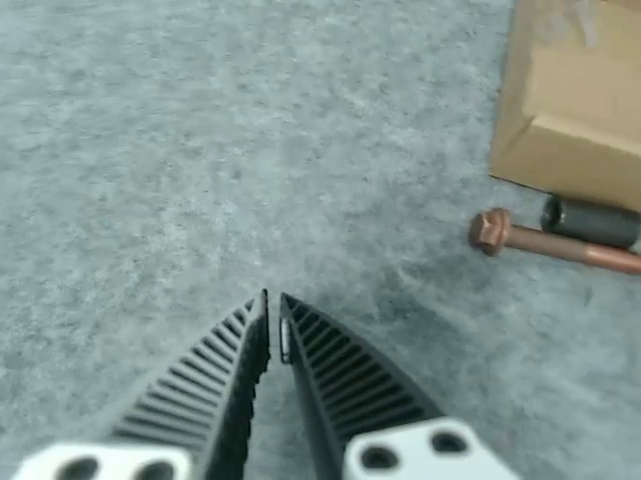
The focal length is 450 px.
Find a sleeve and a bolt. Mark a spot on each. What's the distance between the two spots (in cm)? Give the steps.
Sleeve: at (591, 222), depth: about 17.8 cm
Bolt: at (562, 245), depth: about 17.9 cm
Difference in the image plane: about 1.4 cm
Depth difference = 17.9 - 17.8 = 0.1 cm
Total distance = sqrt(difference in the image plane^2 + depth difference^2) = sqrt(1.4^2 + 0.1^2) = 1.4 cm
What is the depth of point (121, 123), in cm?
20.8
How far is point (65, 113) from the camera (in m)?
0.210
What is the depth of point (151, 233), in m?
0.186
